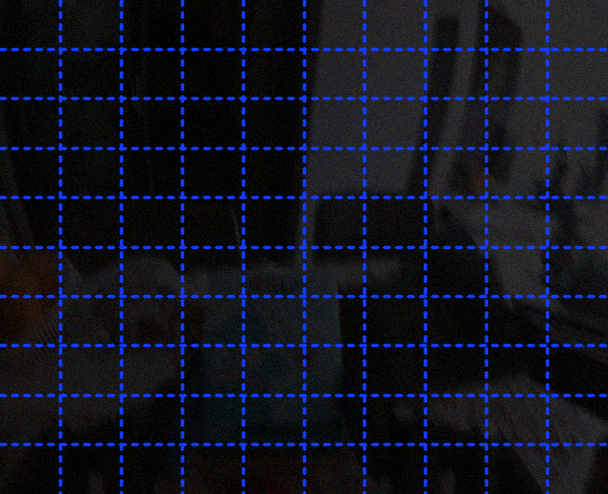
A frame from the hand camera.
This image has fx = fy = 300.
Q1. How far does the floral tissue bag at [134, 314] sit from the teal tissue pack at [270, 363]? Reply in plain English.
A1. The distance is about 35.5 cm.

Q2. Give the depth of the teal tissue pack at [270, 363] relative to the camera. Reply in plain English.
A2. Depth: 9.6 cm.

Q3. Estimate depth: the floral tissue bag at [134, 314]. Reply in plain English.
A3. 36.4 cm or so.

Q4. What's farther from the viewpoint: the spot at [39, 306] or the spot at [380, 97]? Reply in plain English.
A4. That's the spot at [380, 97].

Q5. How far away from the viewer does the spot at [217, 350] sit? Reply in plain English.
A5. Estimated at 9.6 cm.

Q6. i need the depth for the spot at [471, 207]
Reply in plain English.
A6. 231.1 cm from the camera.

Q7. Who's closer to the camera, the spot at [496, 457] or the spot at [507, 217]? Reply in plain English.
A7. The spot at [496, 457] is nearer the lens.

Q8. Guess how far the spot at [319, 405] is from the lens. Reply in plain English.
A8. Looks like 9.2 cm.

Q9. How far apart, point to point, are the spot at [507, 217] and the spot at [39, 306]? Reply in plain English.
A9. About 331.9 cm, straight-line.

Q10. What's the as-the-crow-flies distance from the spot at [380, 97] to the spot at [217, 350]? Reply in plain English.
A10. Close to 145.2 cm.

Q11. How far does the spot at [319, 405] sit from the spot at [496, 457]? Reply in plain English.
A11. roughly 6.2 cm

